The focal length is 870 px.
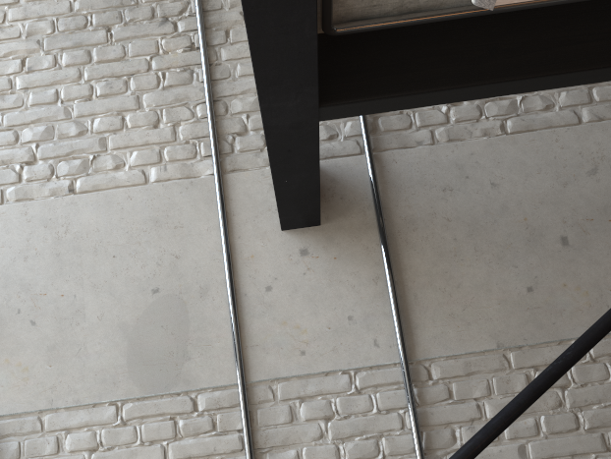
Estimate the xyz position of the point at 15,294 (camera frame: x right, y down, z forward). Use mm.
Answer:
(-1059, 236, 3142)

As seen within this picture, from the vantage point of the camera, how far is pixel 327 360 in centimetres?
305

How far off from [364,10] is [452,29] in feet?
0.79

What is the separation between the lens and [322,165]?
10.7 feet

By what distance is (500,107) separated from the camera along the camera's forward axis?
3302 millimetres

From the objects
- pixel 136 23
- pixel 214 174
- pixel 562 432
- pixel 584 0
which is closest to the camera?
pixel 584 0

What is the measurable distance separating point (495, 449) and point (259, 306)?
3.09ft

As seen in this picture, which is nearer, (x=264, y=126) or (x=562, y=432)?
(x=264, y=126)

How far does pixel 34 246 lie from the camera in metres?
3.19

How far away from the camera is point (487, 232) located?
10.4 feet

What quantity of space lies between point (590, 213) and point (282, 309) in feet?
3.83

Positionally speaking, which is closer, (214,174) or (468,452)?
(468,452)

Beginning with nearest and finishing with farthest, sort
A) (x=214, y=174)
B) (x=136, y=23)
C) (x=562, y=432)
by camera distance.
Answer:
(x=562, y=432), (x=214, y=174), (x=136, y=23)

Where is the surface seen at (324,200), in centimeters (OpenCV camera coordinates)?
(7, -11, 321)

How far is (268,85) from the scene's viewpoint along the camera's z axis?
201cm

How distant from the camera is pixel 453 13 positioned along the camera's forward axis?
2191mm

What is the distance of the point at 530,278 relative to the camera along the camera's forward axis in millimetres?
3117

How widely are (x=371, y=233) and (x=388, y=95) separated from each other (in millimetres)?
1035

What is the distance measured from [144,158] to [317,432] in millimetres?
1199

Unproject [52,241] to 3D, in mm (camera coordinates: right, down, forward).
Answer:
(-938, 44, 3193)

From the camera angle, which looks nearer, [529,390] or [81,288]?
[529,390]

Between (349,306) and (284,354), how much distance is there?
287 millimetres

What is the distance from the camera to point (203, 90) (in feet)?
11.0
